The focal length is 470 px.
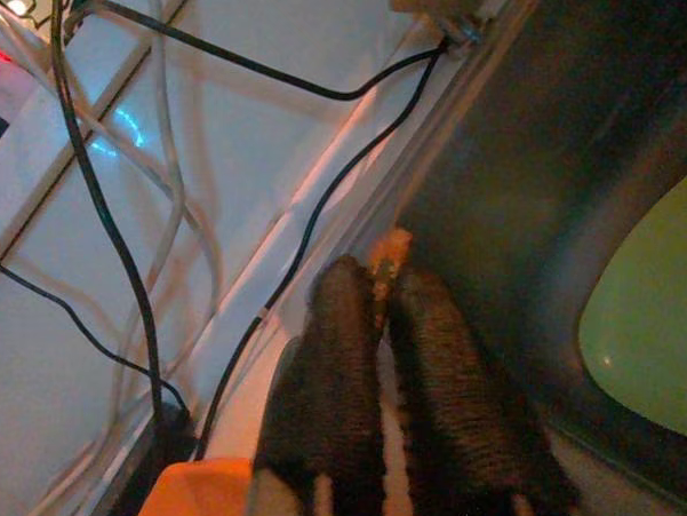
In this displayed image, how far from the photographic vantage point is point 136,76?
346 millimetres

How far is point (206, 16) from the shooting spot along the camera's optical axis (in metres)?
0.352

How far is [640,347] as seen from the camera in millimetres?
288

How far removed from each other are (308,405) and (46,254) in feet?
1.210

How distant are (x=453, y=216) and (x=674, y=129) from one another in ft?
0.648

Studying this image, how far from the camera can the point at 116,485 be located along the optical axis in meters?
0.369

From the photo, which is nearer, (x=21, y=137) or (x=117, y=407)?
(x=21, y=137)

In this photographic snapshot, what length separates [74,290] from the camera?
1.196 feet

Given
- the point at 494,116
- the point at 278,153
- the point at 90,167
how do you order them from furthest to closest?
the point at 278,153 → the point at 494,116 → the point at 90,167

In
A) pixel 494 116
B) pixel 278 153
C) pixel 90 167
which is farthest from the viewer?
pixel 278 153

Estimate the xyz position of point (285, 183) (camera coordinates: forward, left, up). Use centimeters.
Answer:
(40.5, 5.1, 6.5)

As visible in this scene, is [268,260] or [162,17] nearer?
[162,17]

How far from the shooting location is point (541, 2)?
33.2 cm

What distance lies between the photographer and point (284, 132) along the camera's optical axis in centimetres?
39.5

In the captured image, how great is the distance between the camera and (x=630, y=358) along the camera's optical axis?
0.948 feet

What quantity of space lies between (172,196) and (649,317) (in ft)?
1.130

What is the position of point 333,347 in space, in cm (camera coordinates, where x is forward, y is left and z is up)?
(6.8, 0.1, -1.3)

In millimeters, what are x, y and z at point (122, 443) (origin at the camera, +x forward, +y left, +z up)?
(388, 186, -156)

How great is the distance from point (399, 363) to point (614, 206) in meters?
0.357

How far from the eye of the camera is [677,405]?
0.836 ft

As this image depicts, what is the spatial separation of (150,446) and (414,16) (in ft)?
1.344

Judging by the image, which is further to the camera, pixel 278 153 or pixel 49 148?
pixel 278 153

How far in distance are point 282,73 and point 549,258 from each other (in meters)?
0.239
